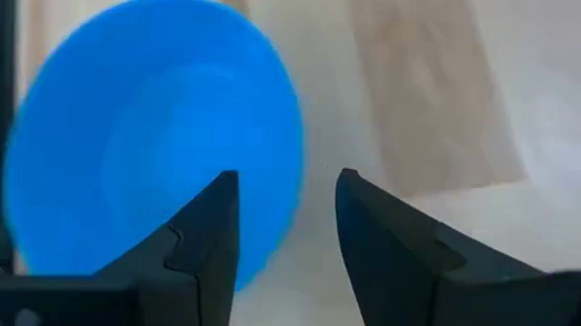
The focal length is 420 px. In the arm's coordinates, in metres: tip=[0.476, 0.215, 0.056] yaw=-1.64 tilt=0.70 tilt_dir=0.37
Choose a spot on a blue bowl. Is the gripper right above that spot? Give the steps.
Blue bowl: pixel (158, 108)
Spot straight below the gripper: (326, 199)
Error right in the image ≈ -0.072 m
Error up in the image ≈ 0.040 m
Image right, in the arm's axes = (cos(yaw), sin(yaw)) = (cos(-1.64), sin(-1.64)) = (-0.069, -0.998)
Image up, in the arm's axes = (-sin(yaw), cos(yaw)) = (0.998, -0.069)
Move = error right × image right + error up × image up = -0.072 × (-0.069, -0.998) + 0.040 × (0.998, -0.069) = (0.045, 0.069) m
Goal = tip + move = (0.476, 0.215) + (0.045, 0.069) = (0.521, 0.284) m
Distance to move = √(0.045² + 0.069²) = 0.082 m
Lined up (within 0.02 m)? 0.082 ≥ 0.02, so no
